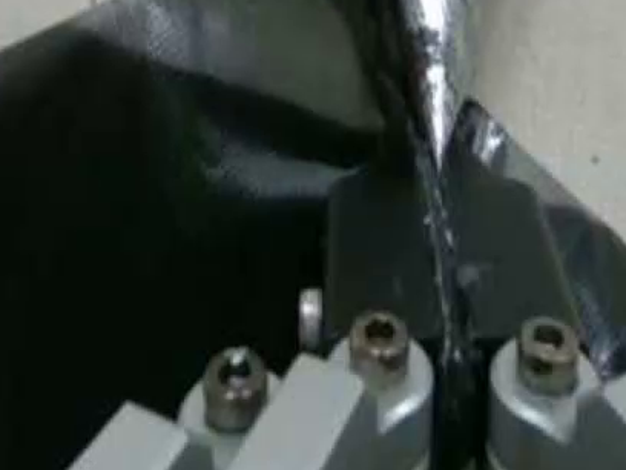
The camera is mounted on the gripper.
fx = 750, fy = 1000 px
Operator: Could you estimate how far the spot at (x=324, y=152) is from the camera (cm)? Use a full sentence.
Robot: The spot at (x=324, y=152) is at a depth of 13.1 centimeters.
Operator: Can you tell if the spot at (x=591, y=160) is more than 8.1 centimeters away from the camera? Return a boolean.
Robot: true
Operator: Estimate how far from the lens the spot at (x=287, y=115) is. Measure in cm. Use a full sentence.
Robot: Seen from the camera, the spot at (x=287, y=115) lies at a depth of 13.2 centimeters.
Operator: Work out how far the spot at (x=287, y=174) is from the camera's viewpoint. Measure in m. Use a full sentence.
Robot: Looking through the camera, the spot at (x=287, y=174) is about 0.133 meters away.
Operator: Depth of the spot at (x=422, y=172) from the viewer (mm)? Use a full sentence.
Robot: The spot at (x=422, y=172) has a depth from the camera of 122 millimeters.
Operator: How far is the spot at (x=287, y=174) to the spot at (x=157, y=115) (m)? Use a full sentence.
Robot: From the spot at (x=287, y=174) to the spot at (x=157, y=115) it is 0.026 meters.
